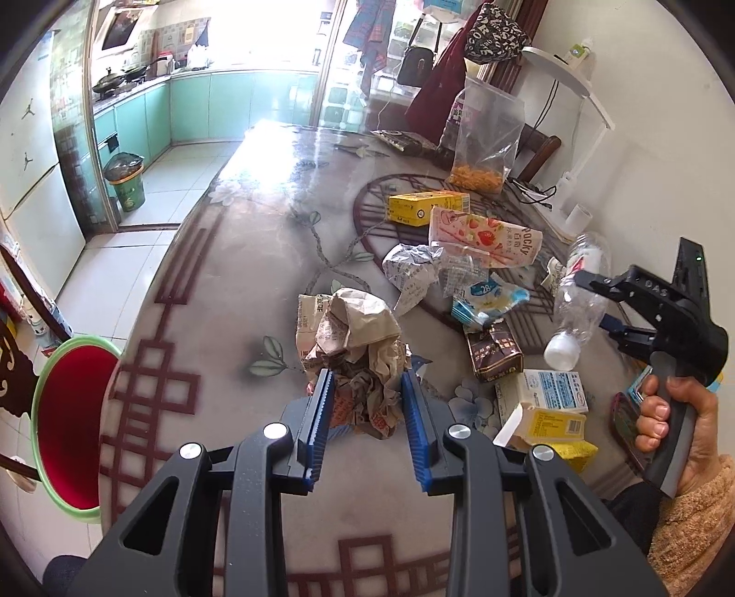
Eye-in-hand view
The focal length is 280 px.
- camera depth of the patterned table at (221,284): 27 centimetres
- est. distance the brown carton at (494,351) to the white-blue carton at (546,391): 7 centimetres
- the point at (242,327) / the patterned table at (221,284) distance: 6 centimetres
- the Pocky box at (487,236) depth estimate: 32 centimetres
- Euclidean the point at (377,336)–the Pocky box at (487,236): 27 centimetres
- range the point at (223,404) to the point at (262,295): 12 centimetres
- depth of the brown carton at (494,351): 25 centimetres
